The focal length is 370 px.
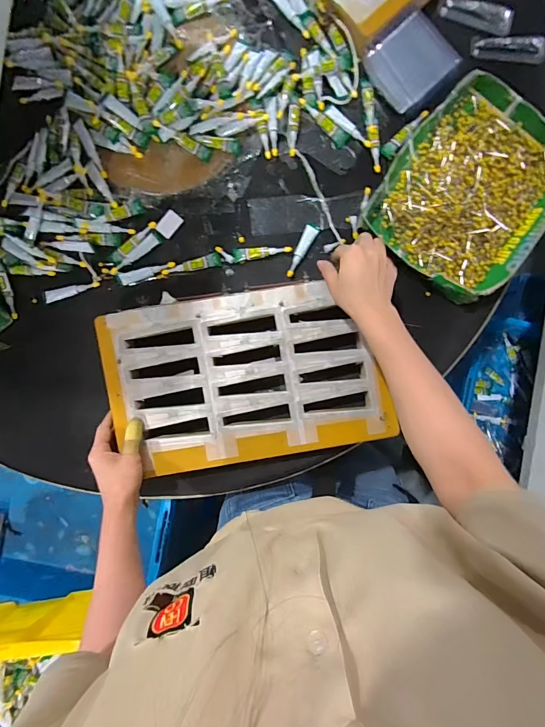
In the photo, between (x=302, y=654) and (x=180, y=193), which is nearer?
(x=302, y=654)

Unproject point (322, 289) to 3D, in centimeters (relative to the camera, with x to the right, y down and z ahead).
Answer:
(7.0, -10.0, 51.4)

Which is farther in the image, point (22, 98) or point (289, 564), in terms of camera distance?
point (22, 98)

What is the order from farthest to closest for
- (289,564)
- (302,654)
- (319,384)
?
(319,384) → (289,564) → (302,654)

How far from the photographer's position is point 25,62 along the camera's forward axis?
1.891 feet

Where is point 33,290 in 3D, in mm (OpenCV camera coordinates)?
(-348, -105, 572)

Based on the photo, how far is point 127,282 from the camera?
564 mm

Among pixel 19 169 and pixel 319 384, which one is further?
pixel 19 169

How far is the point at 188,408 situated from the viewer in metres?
0.52

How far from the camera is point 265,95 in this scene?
0.55 metres

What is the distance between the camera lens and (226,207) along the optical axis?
1.858 ft

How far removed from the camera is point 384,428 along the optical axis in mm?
510

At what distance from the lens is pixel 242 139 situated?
0.56m

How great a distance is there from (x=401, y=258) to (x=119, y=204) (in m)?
0.41

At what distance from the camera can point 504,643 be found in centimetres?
17.7

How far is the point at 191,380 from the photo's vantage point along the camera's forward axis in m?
0.52

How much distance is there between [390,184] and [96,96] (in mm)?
429

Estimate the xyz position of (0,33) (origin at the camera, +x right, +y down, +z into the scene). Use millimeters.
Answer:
(-290, -353, 436)

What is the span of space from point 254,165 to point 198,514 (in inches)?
27.85

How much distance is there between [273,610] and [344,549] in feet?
0.21

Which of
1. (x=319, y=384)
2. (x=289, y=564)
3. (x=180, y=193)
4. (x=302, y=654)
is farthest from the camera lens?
(x=180, y=193)

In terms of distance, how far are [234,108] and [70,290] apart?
0.35 meters

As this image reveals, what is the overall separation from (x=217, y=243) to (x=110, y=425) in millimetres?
299
